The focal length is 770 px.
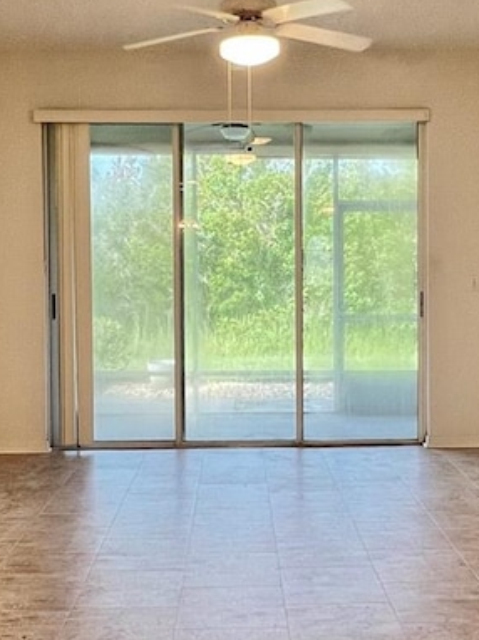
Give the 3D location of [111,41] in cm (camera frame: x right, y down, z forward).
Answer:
(-88, -192, 525)

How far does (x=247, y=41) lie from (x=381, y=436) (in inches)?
130

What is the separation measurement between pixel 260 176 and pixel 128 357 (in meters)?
1.68

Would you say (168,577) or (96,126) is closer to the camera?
(168,577)

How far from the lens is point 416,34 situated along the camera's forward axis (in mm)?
5132

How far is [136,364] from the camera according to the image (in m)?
5.81

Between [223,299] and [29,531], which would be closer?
[29,531]

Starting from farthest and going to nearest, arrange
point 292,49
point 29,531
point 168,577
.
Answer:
point 292,49, point 29,531, point 168,577

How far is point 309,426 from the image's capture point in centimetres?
587

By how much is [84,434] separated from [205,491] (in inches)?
60.1

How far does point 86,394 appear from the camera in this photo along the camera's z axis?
5.80 m

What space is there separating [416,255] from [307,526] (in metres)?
2.58

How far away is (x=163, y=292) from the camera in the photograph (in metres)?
5.77

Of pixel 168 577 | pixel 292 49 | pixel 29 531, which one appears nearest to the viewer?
pixel 168 577

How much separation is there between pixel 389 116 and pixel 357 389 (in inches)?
80.6

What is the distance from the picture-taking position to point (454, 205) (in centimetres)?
565

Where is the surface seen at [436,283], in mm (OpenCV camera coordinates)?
(1455, -271, 5678)

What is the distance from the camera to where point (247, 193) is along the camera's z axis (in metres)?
5.76

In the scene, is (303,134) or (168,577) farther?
(303,134)

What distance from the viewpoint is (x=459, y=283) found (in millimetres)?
5676

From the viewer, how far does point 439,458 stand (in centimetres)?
539

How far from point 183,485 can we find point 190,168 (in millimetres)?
2327

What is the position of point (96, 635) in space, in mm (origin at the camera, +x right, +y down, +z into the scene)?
(-514, 1133, 2835)
